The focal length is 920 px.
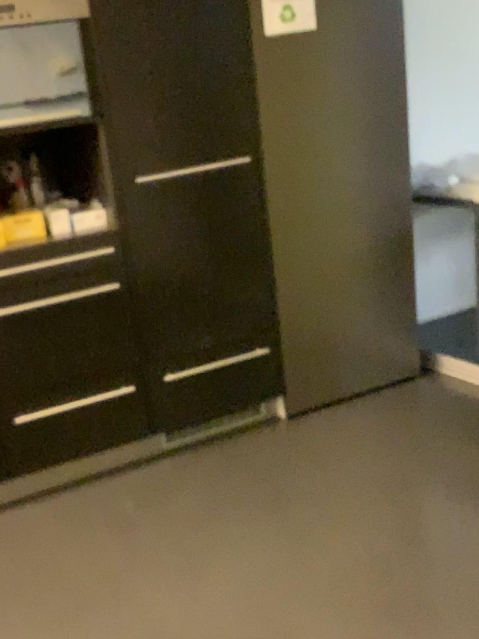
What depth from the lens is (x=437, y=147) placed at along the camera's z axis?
4518 millimetres

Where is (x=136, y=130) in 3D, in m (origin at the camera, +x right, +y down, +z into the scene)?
(-0.35, -0.64, 3.10)

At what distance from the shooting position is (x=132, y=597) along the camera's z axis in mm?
2551

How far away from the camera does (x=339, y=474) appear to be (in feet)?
10.5

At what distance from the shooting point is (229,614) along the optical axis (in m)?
2.43

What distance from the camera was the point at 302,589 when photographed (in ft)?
8.26

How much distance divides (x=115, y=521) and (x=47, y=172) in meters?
1.29

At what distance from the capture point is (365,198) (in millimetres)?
3633

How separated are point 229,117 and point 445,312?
1.95 m

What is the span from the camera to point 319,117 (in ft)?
11.3

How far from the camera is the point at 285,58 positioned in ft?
10.9

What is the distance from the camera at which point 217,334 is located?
341cm

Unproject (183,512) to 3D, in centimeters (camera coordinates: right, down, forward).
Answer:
(-19, 64, 303)

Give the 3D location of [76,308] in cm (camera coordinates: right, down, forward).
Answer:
(-56, -4, 310)

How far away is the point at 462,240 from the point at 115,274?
7.18ft
